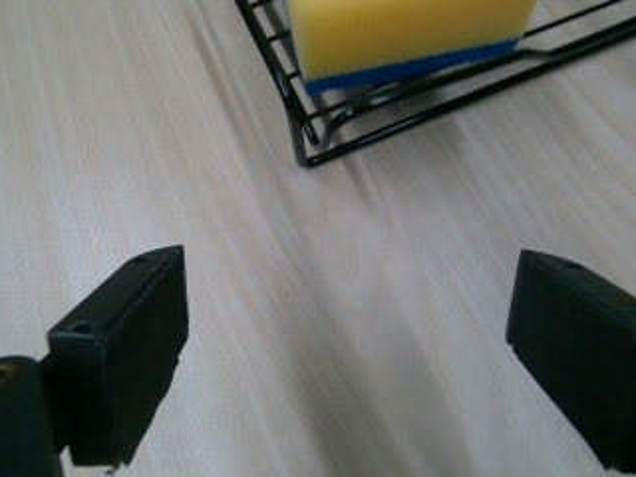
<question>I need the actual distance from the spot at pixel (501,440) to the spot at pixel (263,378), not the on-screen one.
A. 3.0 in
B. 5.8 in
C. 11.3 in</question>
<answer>A</answer>
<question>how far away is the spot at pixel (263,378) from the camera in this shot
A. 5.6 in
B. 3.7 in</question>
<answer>A</answer>
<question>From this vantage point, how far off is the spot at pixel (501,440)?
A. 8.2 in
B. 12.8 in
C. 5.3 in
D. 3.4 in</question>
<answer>C</answer>
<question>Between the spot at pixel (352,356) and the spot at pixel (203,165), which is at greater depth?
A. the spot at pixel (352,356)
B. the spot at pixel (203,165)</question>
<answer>B</answer>
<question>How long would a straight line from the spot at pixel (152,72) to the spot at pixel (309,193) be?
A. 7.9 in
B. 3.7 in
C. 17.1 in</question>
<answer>B</answer>
